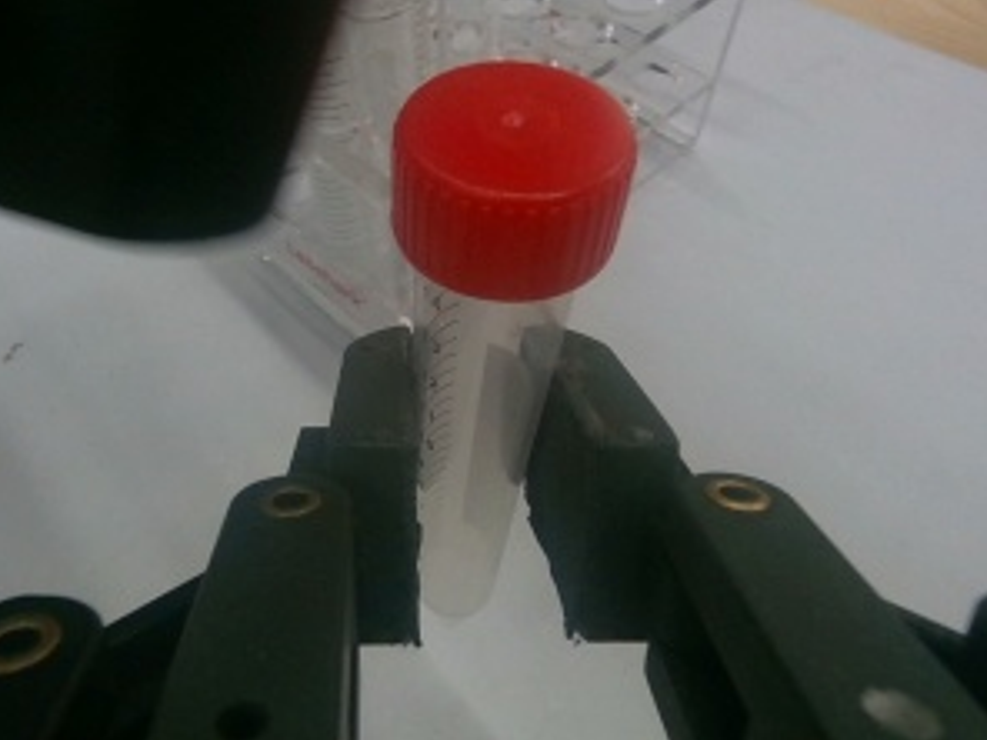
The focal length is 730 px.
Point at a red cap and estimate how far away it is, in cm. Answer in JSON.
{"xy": [515, 138], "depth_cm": 5.9}
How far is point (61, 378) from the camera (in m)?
0.234
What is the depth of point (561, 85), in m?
0.062
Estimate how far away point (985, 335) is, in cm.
22.6
